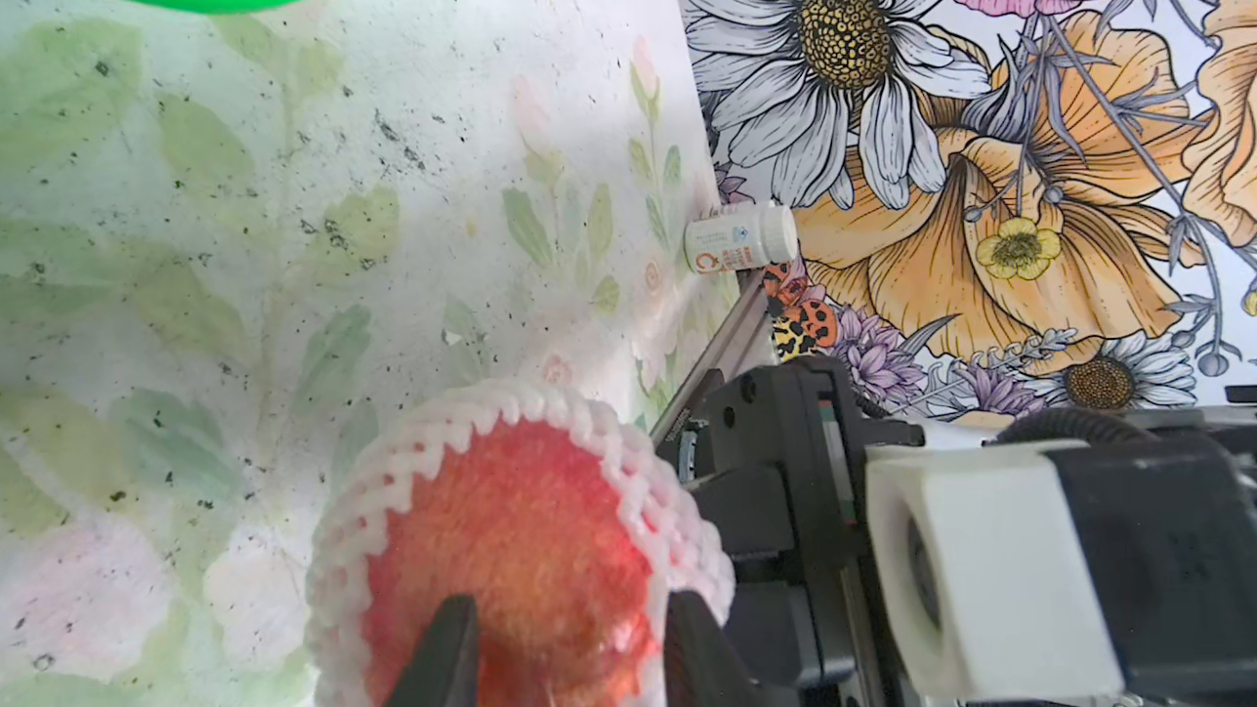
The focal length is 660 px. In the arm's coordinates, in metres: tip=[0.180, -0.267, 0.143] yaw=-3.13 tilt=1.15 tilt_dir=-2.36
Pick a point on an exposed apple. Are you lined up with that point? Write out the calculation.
Exposed apple: pixel (524, 569)
Where the gripper would land if it went straight down: (531, 626)
Gap right in the picture ≈ 0.002 m
Gap up in the picture ≈ 0.007 m
Picture right, in the arm's axes = (cos(yaw), sin(yaw)) = (cos(-3.13), sin(-3.13)) = (-1.000, -0.012)
Picture up, in the arm's axes = (-sin(yaw), cos(yaw)) = (0.012, -1.000)
Move = gap right · picture right + gap up · picture up = 0.002 · (-1.000, -0.012) + 0.007 · (0.012, -1.000) = (-0.002, -0.007) m
Goal = tip + move = (0.180, -0.267) + (-0.002, -0.007) = (0.178, -0.274) m
Distance to move = √((-0.002)² + (-0.007)²) = 0.007 m
Lined up (within 0.02 m)? 0.007 < 0.02, so yes
